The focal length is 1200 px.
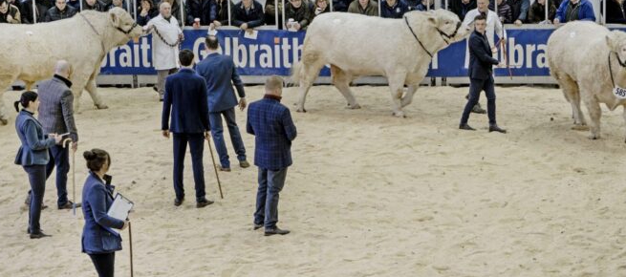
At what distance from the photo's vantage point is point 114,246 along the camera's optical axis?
402 inches

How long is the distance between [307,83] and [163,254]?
621 cm

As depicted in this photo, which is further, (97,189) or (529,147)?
(529,147)

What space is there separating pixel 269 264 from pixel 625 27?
32.9 ft

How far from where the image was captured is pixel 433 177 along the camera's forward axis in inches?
584

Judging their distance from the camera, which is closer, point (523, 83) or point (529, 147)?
point (529, 147)

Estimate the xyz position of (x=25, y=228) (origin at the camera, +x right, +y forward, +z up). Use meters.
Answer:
(-3.27, 13.61, -1.03)

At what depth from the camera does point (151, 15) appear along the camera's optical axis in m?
20.5

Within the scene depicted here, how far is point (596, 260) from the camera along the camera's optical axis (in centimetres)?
1216

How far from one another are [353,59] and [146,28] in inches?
140

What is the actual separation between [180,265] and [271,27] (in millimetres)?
9034

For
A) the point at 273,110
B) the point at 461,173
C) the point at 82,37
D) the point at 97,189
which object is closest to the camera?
the point at 97,189

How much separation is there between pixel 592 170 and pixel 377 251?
12.8ft

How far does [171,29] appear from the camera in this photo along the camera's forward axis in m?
19.1

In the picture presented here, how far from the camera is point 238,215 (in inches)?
538

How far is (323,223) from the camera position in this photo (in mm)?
13310

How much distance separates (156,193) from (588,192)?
5172 mm

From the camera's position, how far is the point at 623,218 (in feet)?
43.9

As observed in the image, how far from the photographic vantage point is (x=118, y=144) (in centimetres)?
1636

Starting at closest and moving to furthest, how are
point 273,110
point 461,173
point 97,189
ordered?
point 97,189, point 273,110, point 461,173

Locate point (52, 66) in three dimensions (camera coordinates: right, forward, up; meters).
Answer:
(-3.93, 18.01, 1.09)

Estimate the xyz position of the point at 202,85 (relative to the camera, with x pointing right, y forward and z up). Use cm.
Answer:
(-126, 1360, 60)
